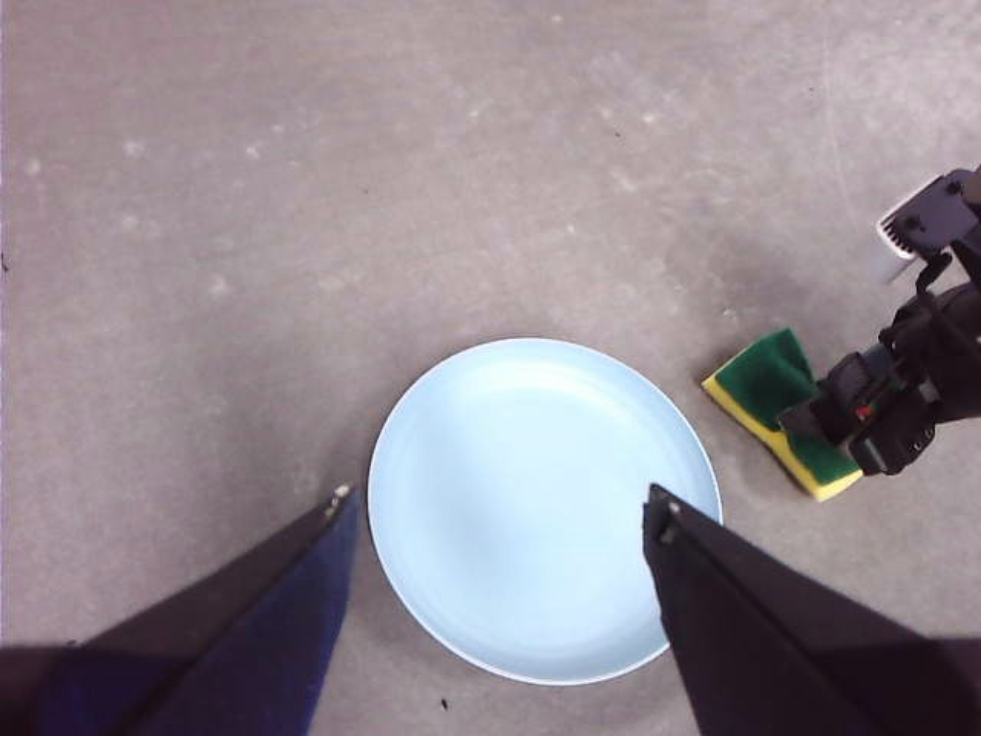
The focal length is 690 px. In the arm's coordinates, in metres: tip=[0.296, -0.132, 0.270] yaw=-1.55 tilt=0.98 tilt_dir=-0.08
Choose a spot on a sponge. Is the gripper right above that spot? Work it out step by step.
Sponge: pixel (768, 379)
Where the gripper would land: (432, 727)
Error right in the image ≈ 0.201 m
Error up in the image ≈ 0.194 m
Image right, in the arm's axes = (cos(yaw), sin(yaw)) = (cos(-1.55), sin(-1.55)) = (0.021, -1.000)
Image up, in the arm's axes = (-sin(yaw), cos(yaw)) = (1.000, 0.021)
Move = error right × image right + error up × image up = 0.201 × (0.021, -1.000) + 0.194 × (1.000, 0.021) = (0.198, -0.197) m
Target = tip + move = (0.296, -0.132) + (0.198, -0.197) = (0.494, -0.329) m
Distance to move = √(0.198² + (-0.197)²) = 0.279 m
Lined up (within 0.02 m)? 0.279 ≥ 0.02, so no
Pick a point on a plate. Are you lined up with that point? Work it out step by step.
Plate: pixel (518, 456)
Where the gripper would land: (432, 727)
Error right in the image ≈ 0.045 m
Error up in the image ≈ 0.145 m
Image right, in the arm's axes = (cos(yaw), sin(yaw)) = (cos(-1.55), sin(-1.55)) = (0.021, -1.000)
Image up, in the arm's axes = (-sin(yaw), cos(yaw)) = (1.000, 0.021)
Move = error right × image right + error up × image up = 0.045 × (0.021, -1.000) + 0.145 × (1.000, 0.021) = (0.146, -0.042) m
Target = tip + move = (0.296, -0.132) + (0.146, -0.042) = (0.442, -0.174) m
Distance to move = √(0.146² + (-0.042)²) = 0.152 m
Lined up (within 0.02 m)? 0.152 ≥ 0.02, so no
